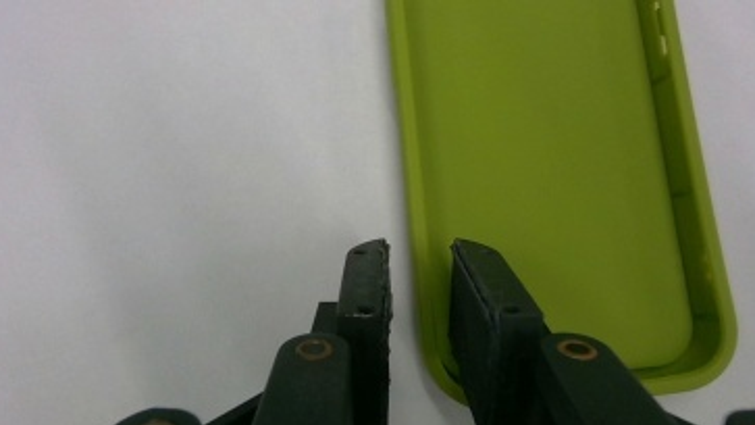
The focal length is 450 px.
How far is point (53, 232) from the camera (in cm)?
12.4
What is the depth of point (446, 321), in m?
0.103
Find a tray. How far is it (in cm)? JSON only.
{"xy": [556, 165], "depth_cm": 12.6}
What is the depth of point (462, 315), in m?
0.087
